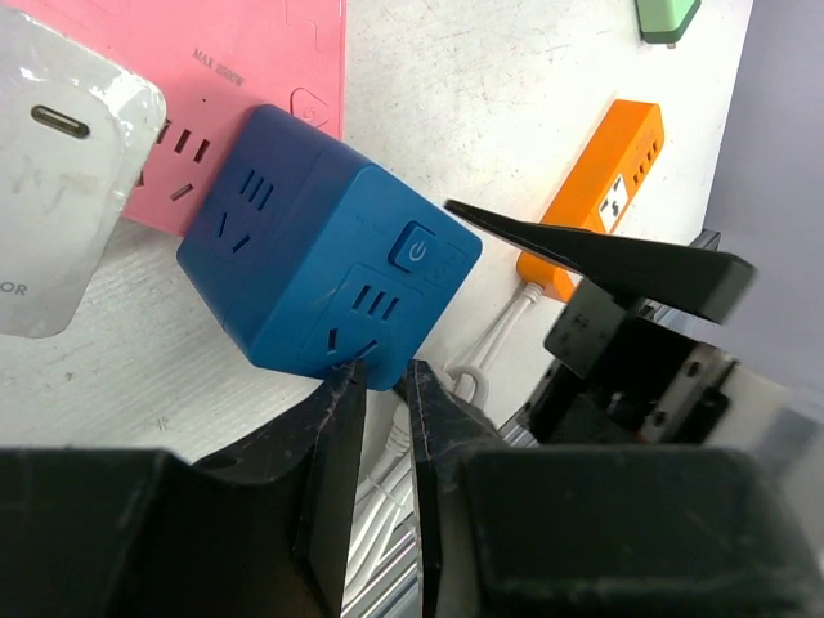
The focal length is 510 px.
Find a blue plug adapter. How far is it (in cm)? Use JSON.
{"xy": [322, 263], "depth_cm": 12.5}
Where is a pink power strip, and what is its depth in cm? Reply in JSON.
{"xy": [222, 58], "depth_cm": 14.2}
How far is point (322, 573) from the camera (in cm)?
8.9
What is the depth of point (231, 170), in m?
0.149
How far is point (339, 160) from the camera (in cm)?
12.4
